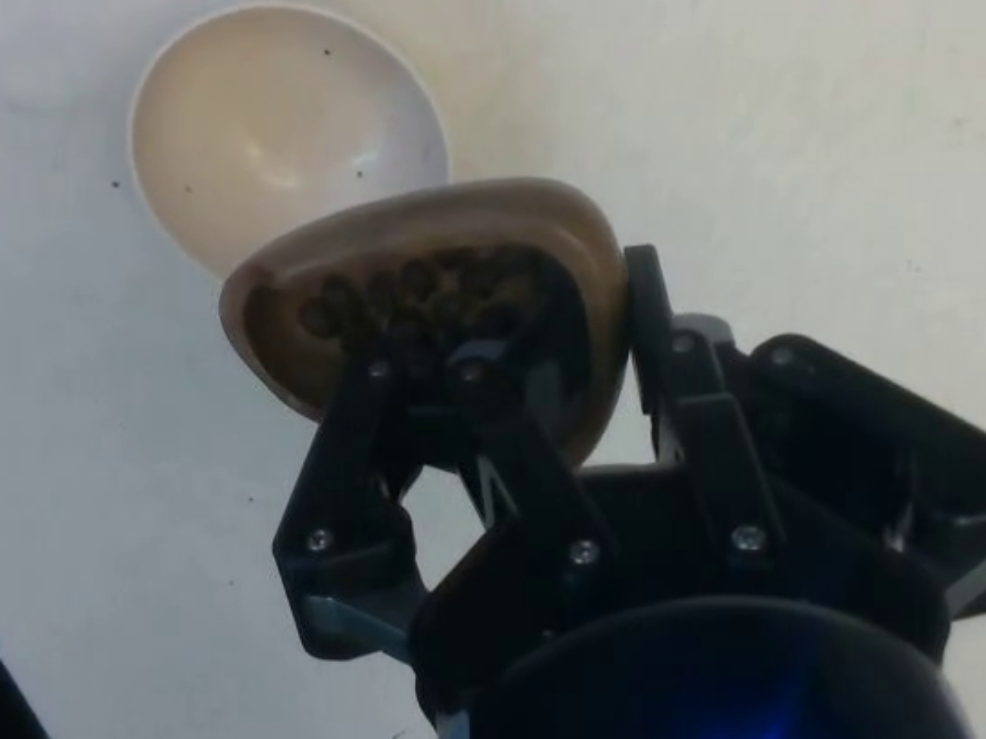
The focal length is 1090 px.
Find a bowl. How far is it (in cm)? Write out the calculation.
Position in the image: (279, 118)
Endpoints: (138, 181), (407, 66)
Size in pixels = √((407 - 138)² + (181 - 66)²) = 293 px
Physical size ≈ 11.2 cm
Distance from the camera = focal length · physical size / size in pixels = 1090 · 11.2 / 293 = 41.7 cm
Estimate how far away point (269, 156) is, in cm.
45.2
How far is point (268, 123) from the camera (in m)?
0.444
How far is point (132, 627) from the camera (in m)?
0.662
